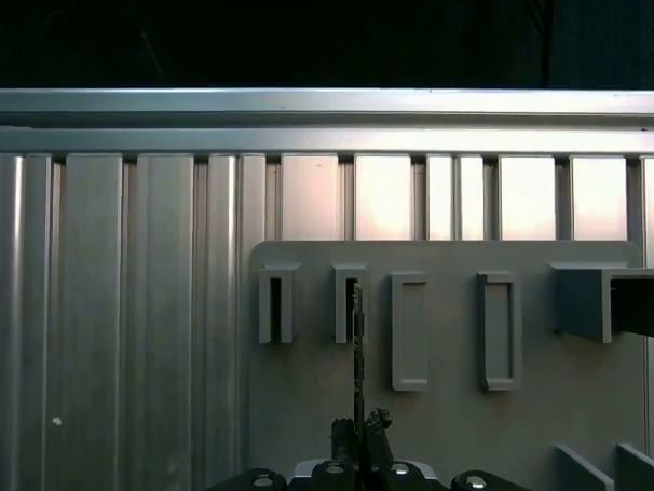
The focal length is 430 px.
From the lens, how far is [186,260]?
231mm

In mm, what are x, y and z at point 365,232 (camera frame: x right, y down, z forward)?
(21, -7, 231)

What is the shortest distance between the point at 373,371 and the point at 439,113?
143 mm

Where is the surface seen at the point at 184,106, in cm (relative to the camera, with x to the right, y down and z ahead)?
(-7.8, -7.6, 23.4)

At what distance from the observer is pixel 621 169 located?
0.769 feet

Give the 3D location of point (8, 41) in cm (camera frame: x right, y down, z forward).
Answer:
(-78.6, -50.3, 105.2)

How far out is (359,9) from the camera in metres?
1.066

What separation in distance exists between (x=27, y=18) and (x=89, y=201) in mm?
1154

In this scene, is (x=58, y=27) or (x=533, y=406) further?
(x=58, y=27)

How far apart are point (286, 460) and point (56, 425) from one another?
12.6 centimetres

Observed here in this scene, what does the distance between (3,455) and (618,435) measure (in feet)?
1.078

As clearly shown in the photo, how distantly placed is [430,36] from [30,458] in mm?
1128

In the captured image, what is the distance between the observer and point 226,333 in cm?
22.8

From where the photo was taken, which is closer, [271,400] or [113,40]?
[271,400]

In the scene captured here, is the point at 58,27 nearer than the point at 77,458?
No

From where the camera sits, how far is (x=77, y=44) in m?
1.053

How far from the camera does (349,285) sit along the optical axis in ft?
0.692

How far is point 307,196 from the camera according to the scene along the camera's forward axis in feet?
0.762

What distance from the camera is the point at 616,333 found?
22.5cm

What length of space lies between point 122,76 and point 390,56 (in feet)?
2.166

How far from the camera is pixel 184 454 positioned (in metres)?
0.226
